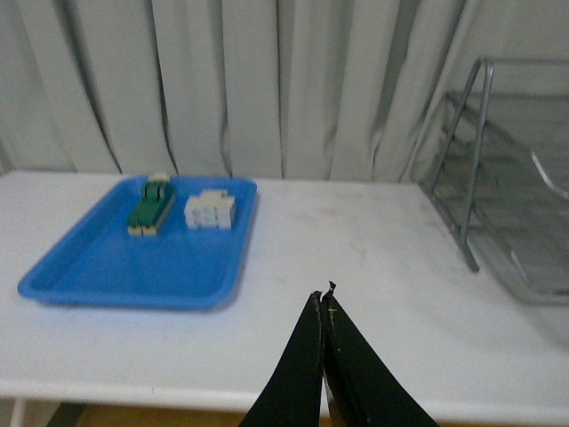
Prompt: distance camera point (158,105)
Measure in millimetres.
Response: I'd say 651mm.

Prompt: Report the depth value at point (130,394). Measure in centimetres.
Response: The depth is 34.5cm.

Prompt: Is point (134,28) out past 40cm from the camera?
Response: yes

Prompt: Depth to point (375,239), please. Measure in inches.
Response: Looks like 22.4in.

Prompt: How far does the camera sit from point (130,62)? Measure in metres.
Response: Maybe 0.604m.

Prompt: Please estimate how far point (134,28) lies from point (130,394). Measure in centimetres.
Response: About 54.0cm apart.

